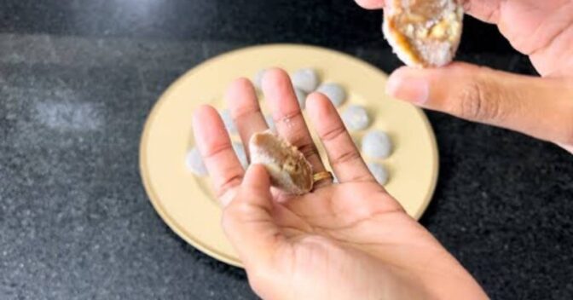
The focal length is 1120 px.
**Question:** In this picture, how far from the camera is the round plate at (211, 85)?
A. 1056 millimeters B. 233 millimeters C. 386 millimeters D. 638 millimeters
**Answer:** A

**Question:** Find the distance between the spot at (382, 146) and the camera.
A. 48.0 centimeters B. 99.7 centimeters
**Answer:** B

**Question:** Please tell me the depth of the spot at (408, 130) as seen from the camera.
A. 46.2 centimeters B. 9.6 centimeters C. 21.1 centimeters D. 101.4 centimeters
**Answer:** D

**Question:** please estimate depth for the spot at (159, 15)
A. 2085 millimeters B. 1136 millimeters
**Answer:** B

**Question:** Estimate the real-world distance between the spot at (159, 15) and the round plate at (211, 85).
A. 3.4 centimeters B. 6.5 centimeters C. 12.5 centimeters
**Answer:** C

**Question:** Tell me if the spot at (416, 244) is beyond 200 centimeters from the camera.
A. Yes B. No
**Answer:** B

